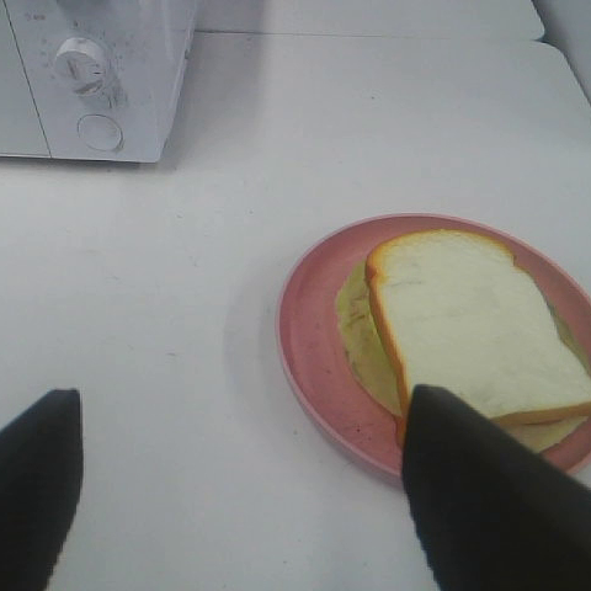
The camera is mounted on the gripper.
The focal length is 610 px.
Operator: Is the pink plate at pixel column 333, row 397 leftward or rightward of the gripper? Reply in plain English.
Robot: Right, no doubt.
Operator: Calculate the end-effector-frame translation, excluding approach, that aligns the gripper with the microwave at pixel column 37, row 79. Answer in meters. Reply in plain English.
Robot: About 0.146 m left and 0.041 m up.
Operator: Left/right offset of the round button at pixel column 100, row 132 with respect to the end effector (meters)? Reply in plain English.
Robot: 0.107 m left, roughly.
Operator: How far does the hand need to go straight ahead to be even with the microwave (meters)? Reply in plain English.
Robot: Roughly 0.385 m ahead of the tips.
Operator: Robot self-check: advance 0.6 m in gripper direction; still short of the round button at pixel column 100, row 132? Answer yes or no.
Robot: no
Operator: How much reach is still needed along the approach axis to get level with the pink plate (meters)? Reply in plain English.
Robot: 0.232 m forward.
